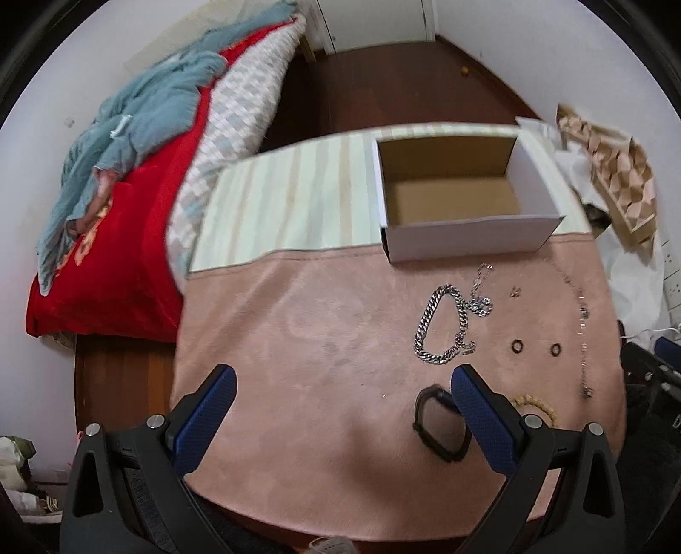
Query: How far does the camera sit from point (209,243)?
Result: The depth is 0.353 meters.
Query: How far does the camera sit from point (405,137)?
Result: The depth is 0.247 meters.
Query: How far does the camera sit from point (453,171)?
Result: The depth is 0.286 meters.
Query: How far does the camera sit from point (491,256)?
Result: The depth is 0.251 meters.
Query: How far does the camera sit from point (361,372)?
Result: The depth is 0.244 meters.
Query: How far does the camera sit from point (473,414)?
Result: The depth is 0.086 meters.
